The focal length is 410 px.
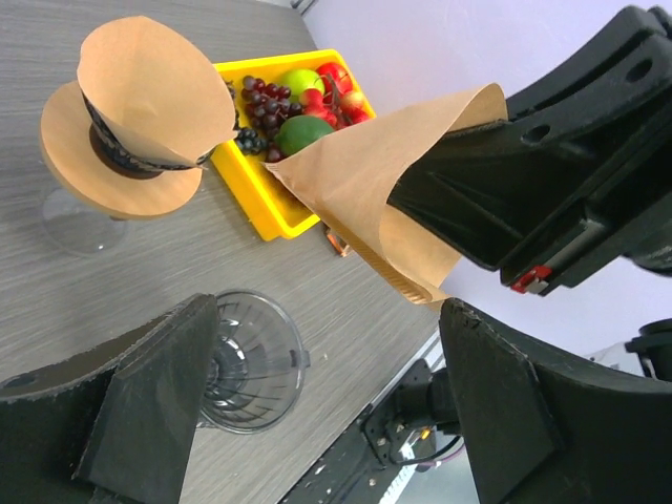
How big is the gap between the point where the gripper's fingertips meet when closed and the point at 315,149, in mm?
69

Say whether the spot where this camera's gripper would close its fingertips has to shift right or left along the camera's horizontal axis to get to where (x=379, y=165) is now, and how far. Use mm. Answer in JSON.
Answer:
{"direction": "right", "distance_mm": 19}

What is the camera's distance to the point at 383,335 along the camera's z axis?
2.247 ft

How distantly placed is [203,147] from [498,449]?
0.251 m

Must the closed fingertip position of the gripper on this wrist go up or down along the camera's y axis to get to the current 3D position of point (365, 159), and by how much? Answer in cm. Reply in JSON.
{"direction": "up", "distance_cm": 5.4}

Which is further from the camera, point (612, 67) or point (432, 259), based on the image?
point (432, 259)

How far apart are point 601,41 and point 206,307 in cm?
16.8

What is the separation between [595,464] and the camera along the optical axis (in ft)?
0.210

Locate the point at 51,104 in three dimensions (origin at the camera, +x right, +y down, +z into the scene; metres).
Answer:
(-0.204, -0.107, 0.292)

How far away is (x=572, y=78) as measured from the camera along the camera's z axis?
0.487 feet

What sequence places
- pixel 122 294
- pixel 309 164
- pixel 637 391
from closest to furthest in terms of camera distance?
1. pixel 637 391
2. pixel 309 164
3. pixel 122 294

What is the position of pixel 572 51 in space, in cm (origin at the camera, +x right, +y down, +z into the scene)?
(37.0, -31.7, 63.9)

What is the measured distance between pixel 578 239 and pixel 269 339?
0.255 metres

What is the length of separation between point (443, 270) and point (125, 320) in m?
0.347

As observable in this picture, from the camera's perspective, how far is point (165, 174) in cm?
33.6

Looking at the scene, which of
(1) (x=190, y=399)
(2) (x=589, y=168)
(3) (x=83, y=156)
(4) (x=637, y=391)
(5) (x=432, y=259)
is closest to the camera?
(4) (x=637, y=391)

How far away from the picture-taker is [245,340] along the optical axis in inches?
13.81

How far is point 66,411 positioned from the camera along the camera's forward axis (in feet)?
0.214

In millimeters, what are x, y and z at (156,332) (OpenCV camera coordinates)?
(-46, 20, 105)

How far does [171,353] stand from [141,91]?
274mm

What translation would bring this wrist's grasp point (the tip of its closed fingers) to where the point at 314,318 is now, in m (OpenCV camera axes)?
(-0.029, 0.074, 0.442)

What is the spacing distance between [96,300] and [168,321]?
0.347 meters

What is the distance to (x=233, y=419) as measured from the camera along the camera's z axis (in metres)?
0.292

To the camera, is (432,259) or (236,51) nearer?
(432,259)

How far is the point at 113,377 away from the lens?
0.079 meters

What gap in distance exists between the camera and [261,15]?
29.60 inches

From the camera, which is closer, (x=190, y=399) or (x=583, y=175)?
(x=190, y=399)
